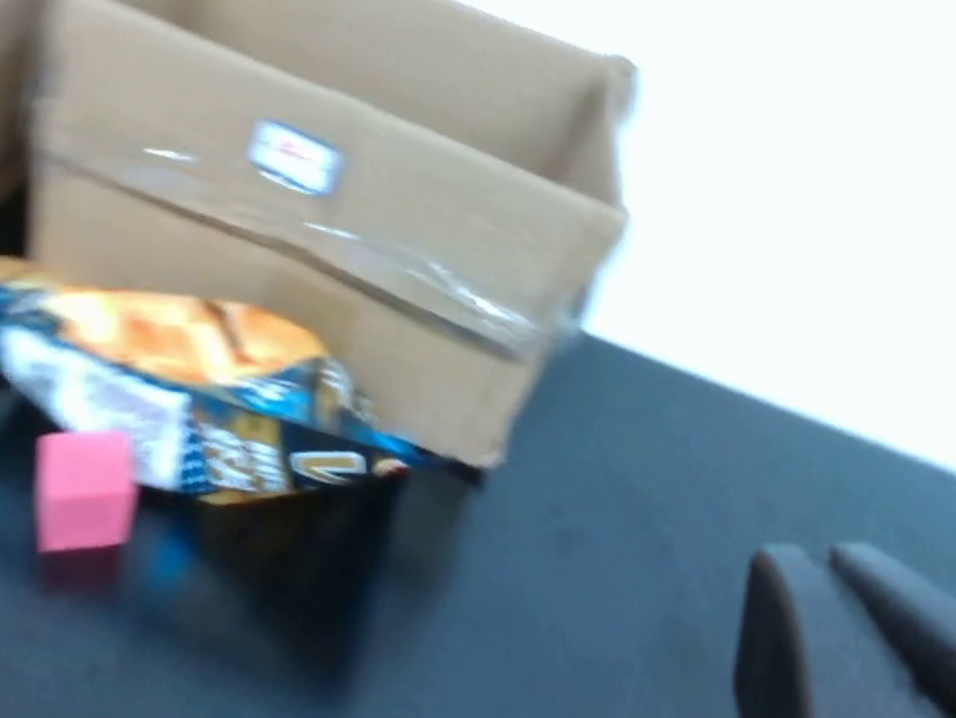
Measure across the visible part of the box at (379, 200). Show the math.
True span ≈ 28.5 cm
Edge pixels: (47, 81), (591, 277)
Span in pixels = √((591 - 47)² + (277 - 81)²) = 578 px
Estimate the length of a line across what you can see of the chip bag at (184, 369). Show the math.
True span ≈ 9.3 cm
Edge pixels: (161, 487), (198, 300)
Span in pixels = √((198 - 161)² + (487 - 300)²) = 191 px
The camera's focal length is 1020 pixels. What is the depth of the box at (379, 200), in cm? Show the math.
Depth = focal length × true span / span in pixels = 1020 × 28.5 / 578 = 50.3 cm
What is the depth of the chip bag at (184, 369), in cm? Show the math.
Depth = focal length × true span / span in pixels = 1020 × 9.3 / 191 = 49.7 cm
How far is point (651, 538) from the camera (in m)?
0.60
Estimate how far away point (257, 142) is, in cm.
50.0
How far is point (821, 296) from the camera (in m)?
0.72
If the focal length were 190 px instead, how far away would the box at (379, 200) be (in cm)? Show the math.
Depth = focal length × true span / span in pixels = 190 × 28.5 / 578 = 9.4 cm
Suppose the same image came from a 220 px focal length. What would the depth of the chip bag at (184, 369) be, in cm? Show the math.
Depth = focal length × true span / span in pixels = 220 × 9.3 / 191 = 10.7 cm
